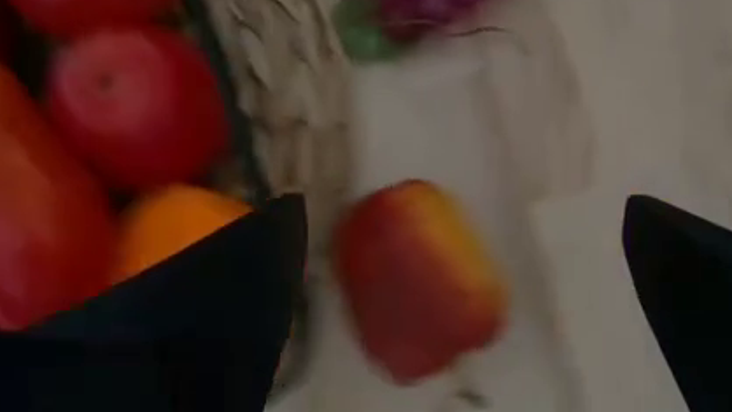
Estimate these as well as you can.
### To place a caption next to the red apple at <133, 102> outside the gap between the red apple at <133, 102> and the gripper, should it sit to the left or right of the red apple at <133, 102>?
a. right
b. left
b

### If I tell a helper to swap the red apple at <133, 102> with the fruit at <414, 269>, in which direction would they carry the red apple at <133, 102> across the image, left or right?
a. right
b. left
a

